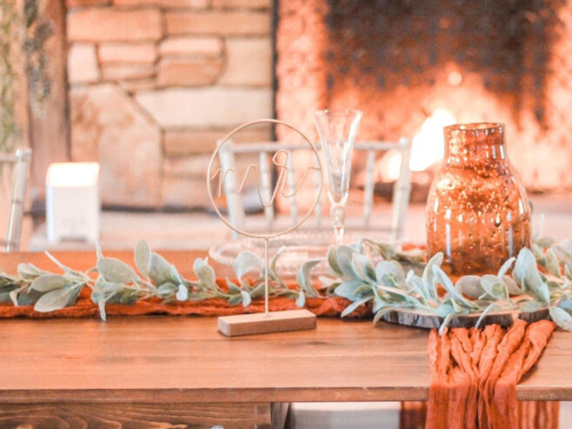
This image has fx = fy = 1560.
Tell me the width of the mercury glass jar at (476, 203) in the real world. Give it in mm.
The real-world width of the mercury glass jar at (476, 203) is close to 161mm.
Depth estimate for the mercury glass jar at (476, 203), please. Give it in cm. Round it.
From where the picture was taken, the mercury glass jar at (476, 203) is about 245cm away.
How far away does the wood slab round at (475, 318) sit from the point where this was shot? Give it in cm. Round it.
The wood slab round at (475, 318) is at a depth of 234cm.
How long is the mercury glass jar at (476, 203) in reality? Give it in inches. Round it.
In the real world, the longest dimension of the mercury glass jar at (476, 203) is about 9in.
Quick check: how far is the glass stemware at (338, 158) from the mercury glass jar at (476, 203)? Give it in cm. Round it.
A straight line from the glass stemware at (338, 158) to the mercury glass jar at (476, 203) would be 29cm long.
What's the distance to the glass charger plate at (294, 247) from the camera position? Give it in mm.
Relative to the camera, the glass charger plate at (294, 247) sits at a depth of 2990mm.
